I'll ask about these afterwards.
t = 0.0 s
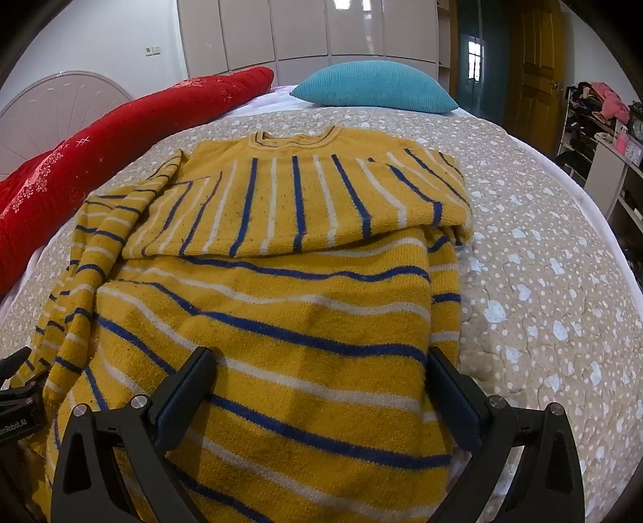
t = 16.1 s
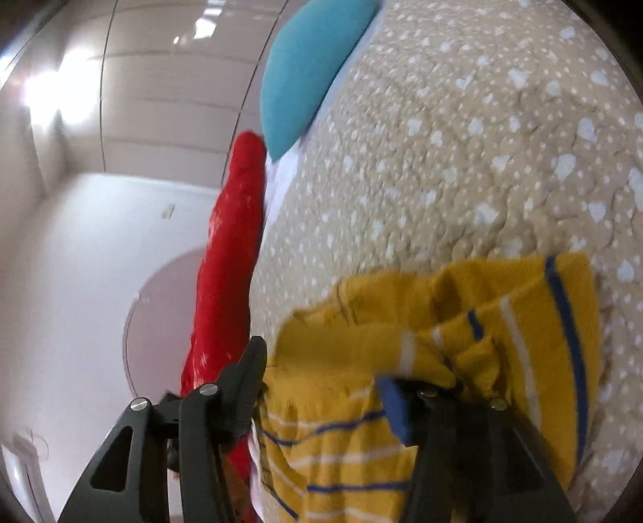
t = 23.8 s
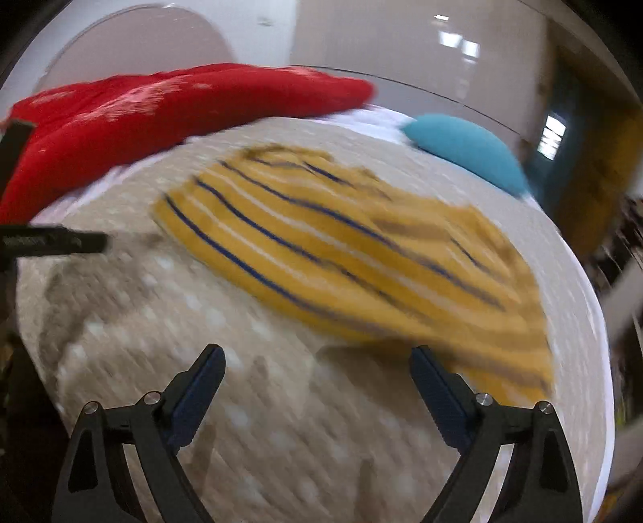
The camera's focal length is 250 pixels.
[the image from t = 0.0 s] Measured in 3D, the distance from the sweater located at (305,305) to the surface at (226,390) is 0.053 metres.
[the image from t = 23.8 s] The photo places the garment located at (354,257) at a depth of 0.195 metres.
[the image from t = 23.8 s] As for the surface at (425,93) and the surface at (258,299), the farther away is the surface at (425,93).
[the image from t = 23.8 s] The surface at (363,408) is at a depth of 0.140 metres.
